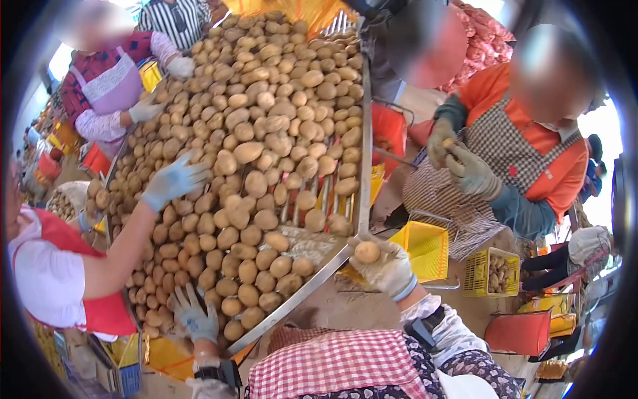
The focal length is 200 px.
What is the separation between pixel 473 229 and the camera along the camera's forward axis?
1.803 feet

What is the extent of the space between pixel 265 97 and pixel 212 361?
0.696m

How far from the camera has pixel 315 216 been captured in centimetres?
50.9

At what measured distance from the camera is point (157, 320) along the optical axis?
393 mm

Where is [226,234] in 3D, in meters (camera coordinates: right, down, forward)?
(-0.225, 0.076, 0.477)

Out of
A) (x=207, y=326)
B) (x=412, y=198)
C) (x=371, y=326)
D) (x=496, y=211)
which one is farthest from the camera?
(x=371, y=326)

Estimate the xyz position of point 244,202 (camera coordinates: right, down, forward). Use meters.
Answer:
(-0.177, -0.006, 0.489)

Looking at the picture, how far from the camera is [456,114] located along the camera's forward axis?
42.7 centimetres

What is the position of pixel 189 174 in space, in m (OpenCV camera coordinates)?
(-0.304, -0.073, 0.419)

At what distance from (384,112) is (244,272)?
92.4cm

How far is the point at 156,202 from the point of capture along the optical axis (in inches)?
14.76

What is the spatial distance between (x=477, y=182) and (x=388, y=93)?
0.727 meters

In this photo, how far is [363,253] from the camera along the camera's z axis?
0.380 meters

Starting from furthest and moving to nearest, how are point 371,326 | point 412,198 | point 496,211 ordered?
point 371,326 → point 412,198 → point 496,211

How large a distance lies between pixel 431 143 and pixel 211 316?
668 mm

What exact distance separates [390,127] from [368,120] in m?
0.461

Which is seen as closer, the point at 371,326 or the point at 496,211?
the point at 496,211

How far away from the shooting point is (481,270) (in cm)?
103.3

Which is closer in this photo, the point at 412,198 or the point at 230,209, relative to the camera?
the point at 230,209

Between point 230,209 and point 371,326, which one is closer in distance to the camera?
point 230,209

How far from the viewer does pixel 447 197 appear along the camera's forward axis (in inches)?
23.43

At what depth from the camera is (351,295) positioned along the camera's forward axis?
1149mm

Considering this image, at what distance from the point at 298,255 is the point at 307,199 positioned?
0.493 feet
